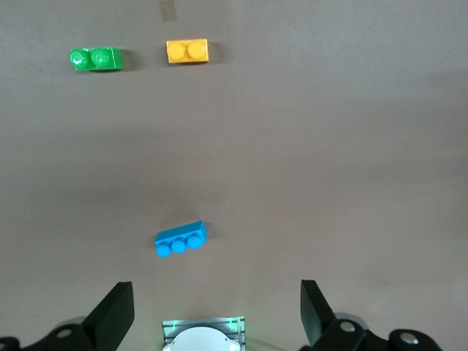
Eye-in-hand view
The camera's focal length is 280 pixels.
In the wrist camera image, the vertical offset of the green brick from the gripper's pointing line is 22.0 centimeters up.
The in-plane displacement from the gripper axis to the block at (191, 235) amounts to 7.9 centimeters to the left and 8.4 centimeters down.
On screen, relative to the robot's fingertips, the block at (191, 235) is higher.
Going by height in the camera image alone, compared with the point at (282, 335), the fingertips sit higher.
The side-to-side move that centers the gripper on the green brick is 21.7 centimeters to the left.
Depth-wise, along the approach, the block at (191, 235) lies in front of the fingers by 38.4 centimeters.
